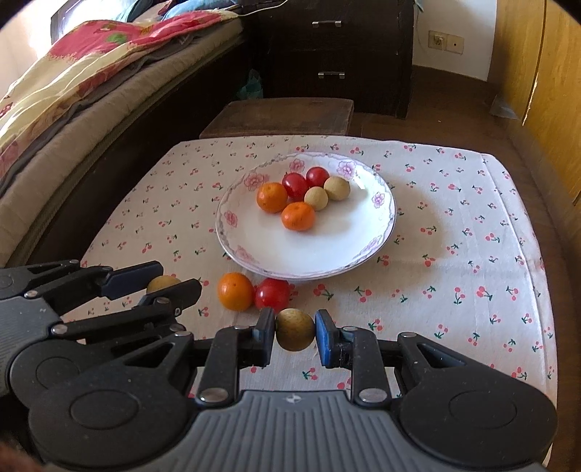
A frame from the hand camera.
### Please compute the straight-line distance between the surface at (419,98) and the loose red round fruit at (272,295). Report lengths in inches. Reply in plain English.
The real-world distance between the surface at (419,98) and the loose red round fruit at (272,295) is approximately 46.1 inches.

### Determine the distance from the loose orange mandarin at (235,291) to the surface at (438,177). Report lengths in inches. Reply in plain English.
The straight-line distance between the loose orange mandarin at (235,291) and the surface at (438,177) is 11.6 inches.

### Say whether the surface at (419,98) sits closer to the lens than the counter at (453,254) does.
no

### So how far away from us is the loose red round fruit at (272,295) in this picture (inches)? Reply in plain English.
The loose red round fruit at (272,295) sits 8.9 inches from the camera.

